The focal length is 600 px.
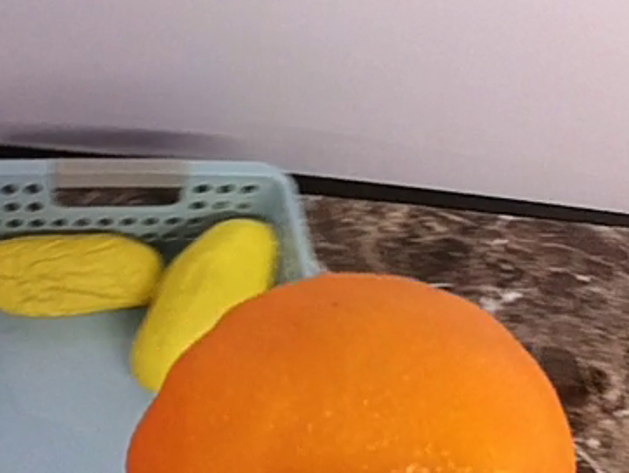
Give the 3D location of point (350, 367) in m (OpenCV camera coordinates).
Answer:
(0.005, 0.017, 0.075)

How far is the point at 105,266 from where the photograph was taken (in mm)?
342

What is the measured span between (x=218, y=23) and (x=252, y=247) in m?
0.15

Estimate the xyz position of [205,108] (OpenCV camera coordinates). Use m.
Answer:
(-0.082, -0.096, 0.437)

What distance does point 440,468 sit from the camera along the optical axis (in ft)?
0.23

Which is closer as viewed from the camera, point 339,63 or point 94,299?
point 94,299

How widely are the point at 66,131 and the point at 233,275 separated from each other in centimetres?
20.7

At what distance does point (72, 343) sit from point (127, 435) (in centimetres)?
6.7

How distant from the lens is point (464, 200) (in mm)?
553

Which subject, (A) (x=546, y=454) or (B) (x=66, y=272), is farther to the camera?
(B) (x=66, y=272)

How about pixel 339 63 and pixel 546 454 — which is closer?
pixel 546 454

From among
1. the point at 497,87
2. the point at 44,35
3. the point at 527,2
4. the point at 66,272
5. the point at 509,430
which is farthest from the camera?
the point at 497,87

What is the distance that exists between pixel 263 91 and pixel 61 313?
0.21m

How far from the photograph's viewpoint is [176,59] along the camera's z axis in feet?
1.30

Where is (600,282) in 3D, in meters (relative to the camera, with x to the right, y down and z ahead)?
(0.273, 0.046, 0.525)

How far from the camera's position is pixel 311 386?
7.4cm

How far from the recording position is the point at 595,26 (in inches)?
16.14

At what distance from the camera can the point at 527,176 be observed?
552 mm

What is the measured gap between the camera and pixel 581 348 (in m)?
0.47

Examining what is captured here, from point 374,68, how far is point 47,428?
0.33m

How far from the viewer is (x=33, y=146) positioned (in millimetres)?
441

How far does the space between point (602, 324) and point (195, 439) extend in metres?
0.51

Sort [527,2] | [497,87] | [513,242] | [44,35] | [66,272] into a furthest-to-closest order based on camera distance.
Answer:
1. [513,242]
2. [497,87]
3. [527,2]
4. [44,35]
5. [66,272]
